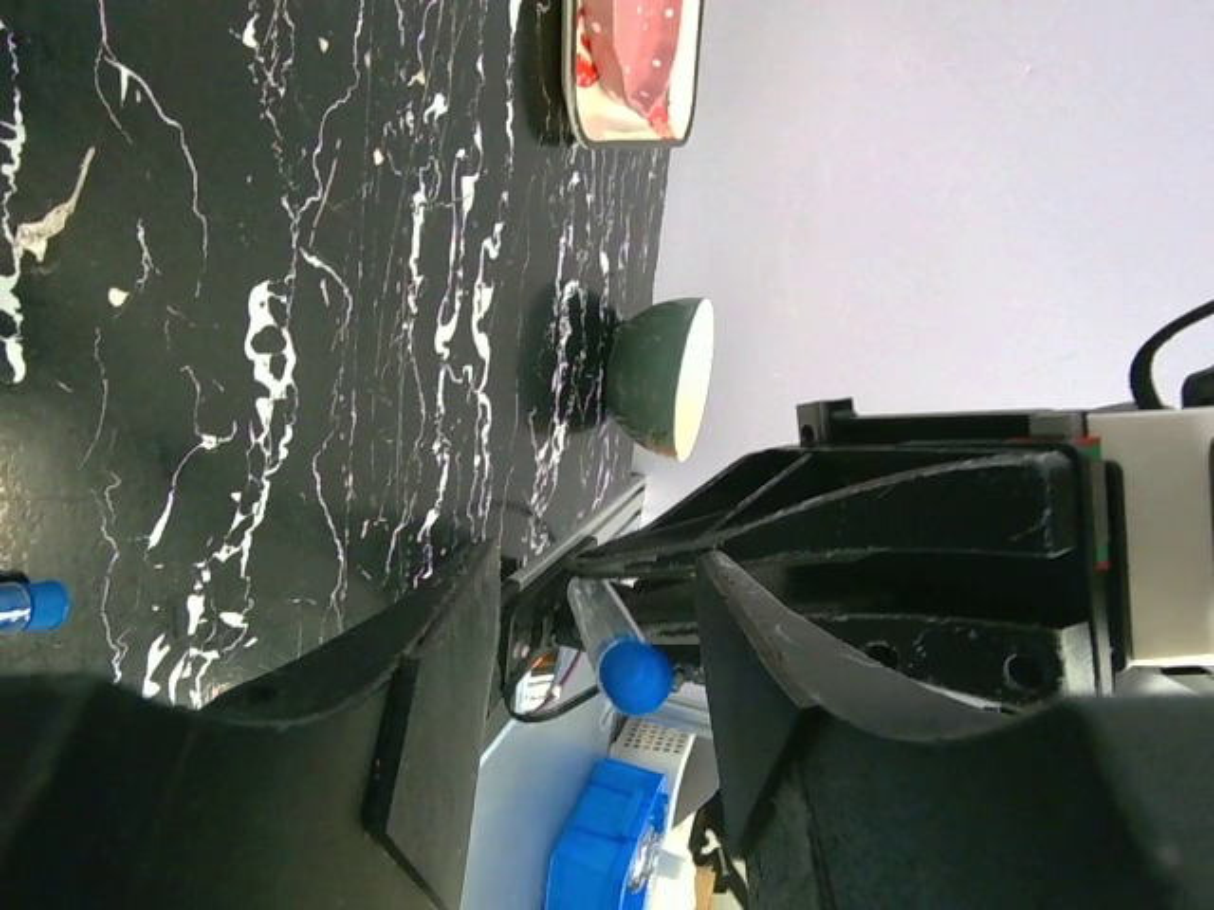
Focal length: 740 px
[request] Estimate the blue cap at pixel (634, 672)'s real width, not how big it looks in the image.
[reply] around 1.4 centimeters
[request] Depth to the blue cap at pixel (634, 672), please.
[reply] around 13.4 centimeters
